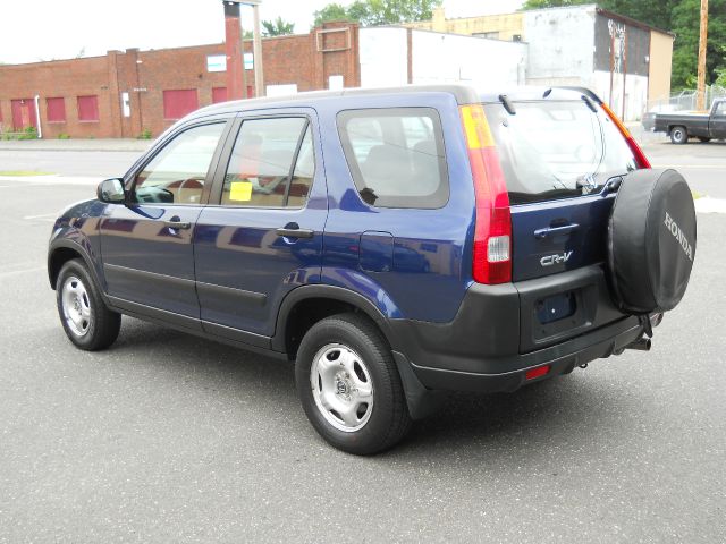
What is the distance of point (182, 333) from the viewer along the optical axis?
6.29m

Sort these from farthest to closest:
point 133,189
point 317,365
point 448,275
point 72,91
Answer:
point 72,91
point 133,189
point 317,365
point 448,275

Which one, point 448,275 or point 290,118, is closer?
point 448,275

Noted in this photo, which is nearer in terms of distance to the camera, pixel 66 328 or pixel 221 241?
pixel 221 241

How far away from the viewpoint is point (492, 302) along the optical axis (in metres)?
3.34

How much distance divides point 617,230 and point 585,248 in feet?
0.56

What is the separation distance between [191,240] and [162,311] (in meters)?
0.63

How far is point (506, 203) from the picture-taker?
3387mm

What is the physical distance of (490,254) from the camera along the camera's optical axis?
3.34 m

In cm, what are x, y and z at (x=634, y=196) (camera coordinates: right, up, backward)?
(131, 36, -371)

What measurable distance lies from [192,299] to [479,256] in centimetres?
210

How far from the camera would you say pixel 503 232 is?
3.37 m

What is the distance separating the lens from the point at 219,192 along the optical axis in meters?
4.56

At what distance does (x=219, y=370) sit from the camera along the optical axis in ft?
17.6

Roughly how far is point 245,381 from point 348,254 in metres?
1.74

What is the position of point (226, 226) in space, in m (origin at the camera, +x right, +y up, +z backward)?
(-0.79, 0.26, -4.41)

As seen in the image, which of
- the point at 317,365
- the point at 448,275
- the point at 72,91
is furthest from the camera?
the point at 72,91

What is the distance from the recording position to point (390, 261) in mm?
3592

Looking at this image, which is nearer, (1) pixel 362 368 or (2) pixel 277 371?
(1) pixel 362 368

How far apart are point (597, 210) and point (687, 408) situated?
1.43 meters

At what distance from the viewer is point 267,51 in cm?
4216

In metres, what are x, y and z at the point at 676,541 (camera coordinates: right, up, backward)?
(1.26, -1.08, -3.07)

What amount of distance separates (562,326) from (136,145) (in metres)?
37.8
